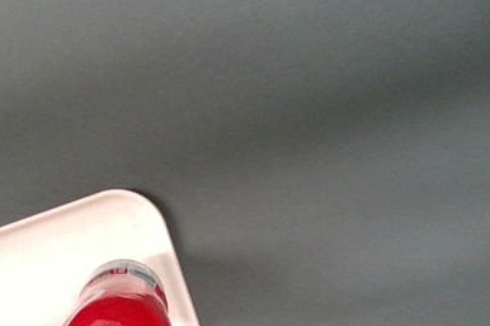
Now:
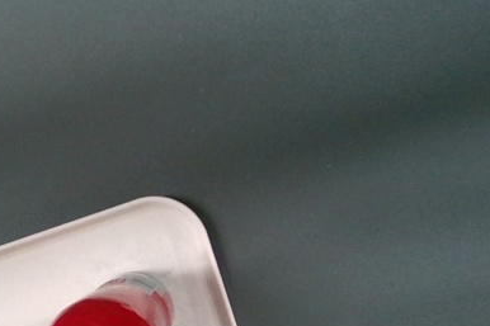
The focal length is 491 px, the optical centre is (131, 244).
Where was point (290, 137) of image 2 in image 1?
[240, 135]
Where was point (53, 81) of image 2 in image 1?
[24, 83]
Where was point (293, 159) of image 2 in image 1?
[243, 154]
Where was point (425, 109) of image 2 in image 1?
[361, 109]
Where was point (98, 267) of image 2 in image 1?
[67, 254]
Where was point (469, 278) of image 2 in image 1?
[399, 261]
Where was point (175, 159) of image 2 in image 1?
[136, 155]
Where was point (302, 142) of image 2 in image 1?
[251, 139]
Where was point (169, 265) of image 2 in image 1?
[131, 252]
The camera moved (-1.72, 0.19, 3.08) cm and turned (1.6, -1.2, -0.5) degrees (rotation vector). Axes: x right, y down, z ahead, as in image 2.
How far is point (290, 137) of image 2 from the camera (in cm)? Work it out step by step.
Match in image 1: (240, 135)
Lens distortion: small
With the camera's turn undone = (240, 135) rotated by (-1.6, 1.2, 0.5) degrees = (251, 150)
Disparity in x = 251 - 290 = -39 px
Pixels from centre = 251 - 131 = 120 px
Depth = (focal length * move right - pixels from centre * move ahead) / disparity = (491 * (-1.72) - 120 * 3.08) / (-39) = (-844.52 - 369.6) / (-39) = -1214.12 / (-39) = 31.1 cm
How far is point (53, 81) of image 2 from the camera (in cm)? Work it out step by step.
Match in image 1: (24, 83)
Lens distortion: small
With the camera's turn undone = (24, 83) rotated by (-1.6, 1.2, 0.5) degrees = (37, 98)
Disparity in y = 98 - 81 = 17 px
Pixels from centre = 98 - 244 = -146 px
Depth = (focal length * move down - pixels from centre * move ahead) / disparity = (491 * 0.19 - (-146) * 3.08) / 17 = (93.29 - (-449.68)) / 17 = 542.97 / 17 = 31.9 cm
